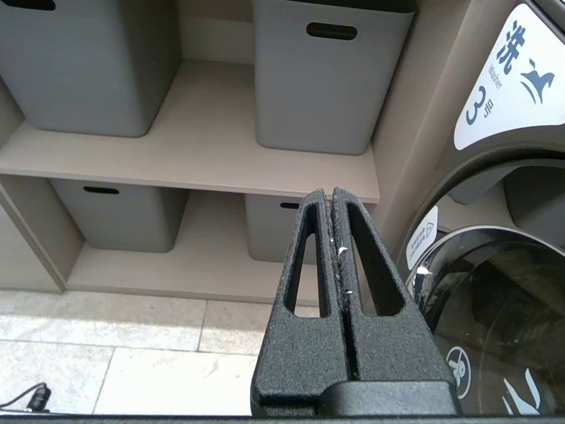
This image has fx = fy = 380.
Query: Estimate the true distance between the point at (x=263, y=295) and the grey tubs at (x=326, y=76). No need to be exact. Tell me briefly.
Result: 60 cm or so.
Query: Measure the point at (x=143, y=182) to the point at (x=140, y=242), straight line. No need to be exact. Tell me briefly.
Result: Somewhere around 36 cm.
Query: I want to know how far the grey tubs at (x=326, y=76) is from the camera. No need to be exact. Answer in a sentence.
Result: It's about 64 cm away.
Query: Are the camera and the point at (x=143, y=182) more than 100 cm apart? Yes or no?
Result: No.
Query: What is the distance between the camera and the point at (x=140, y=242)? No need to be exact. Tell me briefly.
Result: Estimated at 103 cm.
